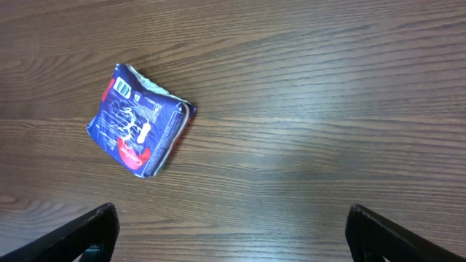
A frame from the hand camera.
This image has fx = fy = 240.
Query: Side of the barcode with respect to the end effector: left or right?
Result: Left.
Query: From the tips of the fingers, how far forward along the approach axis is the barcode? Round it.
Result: ~26 centimeters.
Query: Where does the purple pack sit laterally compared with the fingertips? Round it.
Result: 13 centimeters left.
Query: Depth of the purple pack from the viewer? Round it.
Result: ~33 centimeters.
